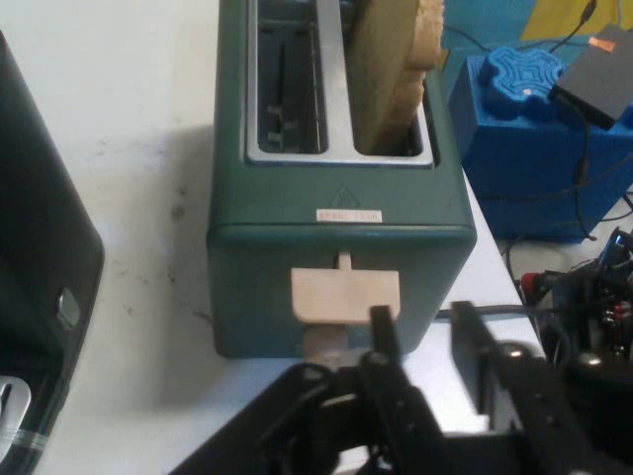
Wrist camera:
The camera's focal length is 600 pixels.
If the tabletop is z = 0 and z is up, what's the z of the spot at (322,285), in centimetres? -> 14.0
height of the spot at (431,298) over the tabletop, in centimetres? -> 9.4
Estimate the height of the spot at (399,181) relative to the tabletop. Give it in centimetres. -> 15.5
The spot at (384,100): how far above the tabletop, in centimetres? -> 15.6
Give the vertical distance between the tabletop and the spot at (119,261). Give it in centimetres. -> 0.0
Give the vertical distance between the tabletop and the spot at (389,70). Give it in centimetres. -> 16.8
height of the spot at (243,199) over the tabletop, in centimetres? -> 15.5
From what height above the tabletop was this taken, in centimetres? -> 37.5
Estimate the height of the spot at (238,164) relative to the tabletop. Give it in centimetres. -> 15.6
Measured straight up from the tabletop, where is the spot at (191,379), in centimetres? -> 0.0
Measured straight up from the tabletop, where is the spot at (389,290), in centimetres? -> 13.9
